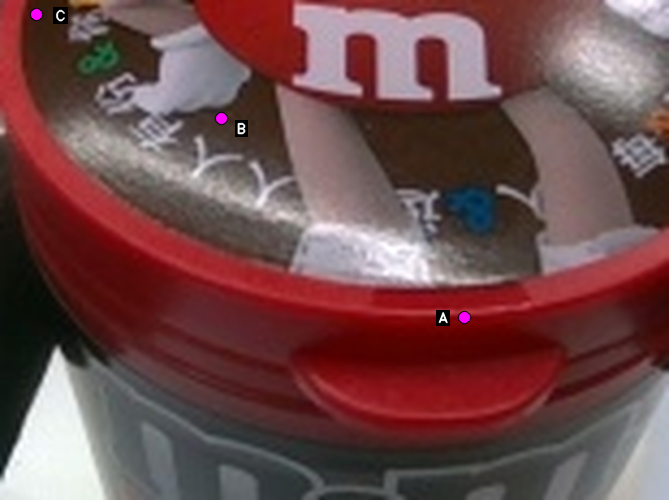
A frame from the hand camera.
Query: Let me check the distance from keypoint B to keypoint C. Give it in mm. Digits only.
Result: 20
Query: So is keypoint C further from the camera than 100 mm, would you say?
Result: no
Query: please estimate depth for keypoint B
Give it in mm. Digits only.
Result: 70
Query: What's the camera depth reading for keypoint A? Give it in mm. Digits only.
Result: 61
